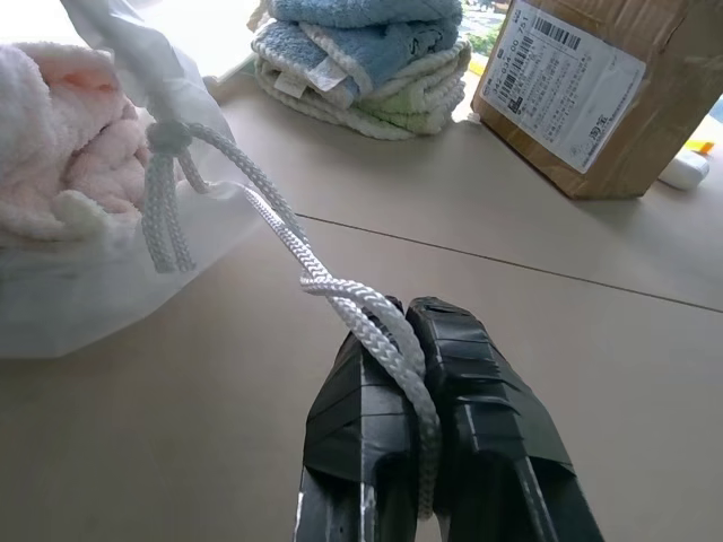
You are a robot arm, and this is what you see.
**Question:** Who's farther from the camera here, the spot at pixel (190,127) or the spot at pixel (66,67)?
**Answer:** The spot at pixel (66,67).

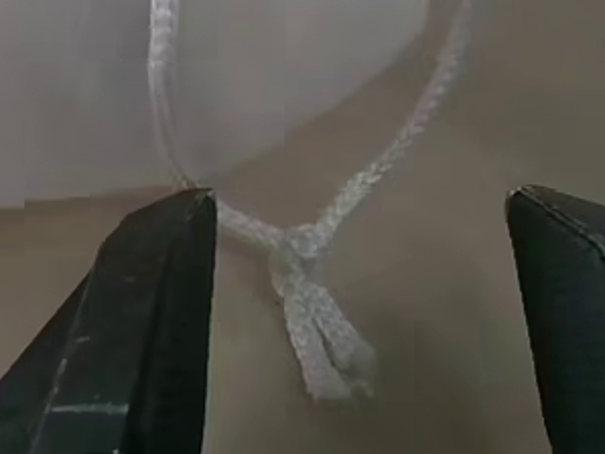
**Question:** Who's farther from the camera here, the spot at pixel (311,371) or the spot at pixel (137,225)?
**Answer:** The spot at pixel (311,371).

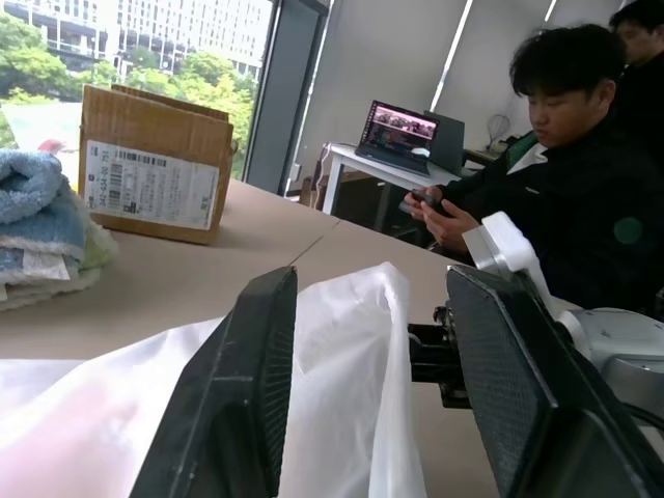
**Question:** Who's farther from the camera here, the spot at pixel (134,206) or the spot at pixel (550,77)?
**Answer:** The spot at pixel (550,77).

